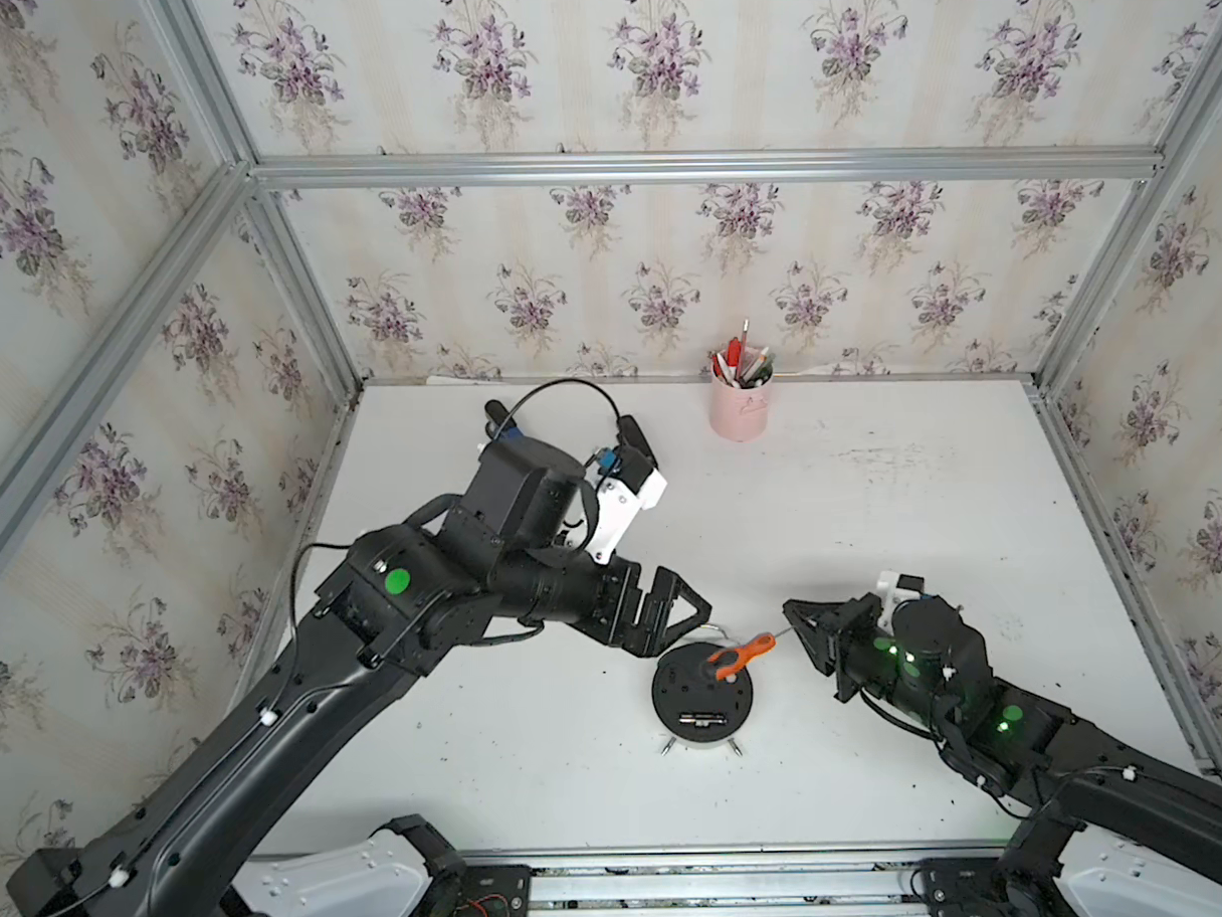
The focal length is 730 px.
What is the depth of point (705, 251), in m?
1.099
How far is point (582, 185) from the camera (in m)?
1.017
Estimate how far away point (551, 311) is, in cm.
116.8
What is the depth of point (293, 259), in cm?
105.0
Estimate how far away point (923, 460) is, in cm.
112.9
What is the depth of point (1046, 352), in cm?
123.9
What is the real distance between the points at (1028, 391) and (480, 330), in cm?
92.1
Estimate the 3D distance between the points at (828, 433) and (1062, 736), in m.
0.646
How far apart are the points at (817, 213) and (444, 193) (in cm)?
52.7
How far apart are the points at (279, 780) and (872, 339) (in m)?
1.056
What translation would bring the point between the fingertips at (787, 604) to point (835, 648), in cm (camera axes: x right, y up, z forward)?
3.1, -2.1, -9.5
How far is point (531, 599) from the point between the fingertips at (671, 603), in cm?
16.1
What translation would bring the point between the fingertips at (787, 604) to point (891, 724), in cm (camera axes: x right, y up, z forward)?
7.3, -7.9, -13.4
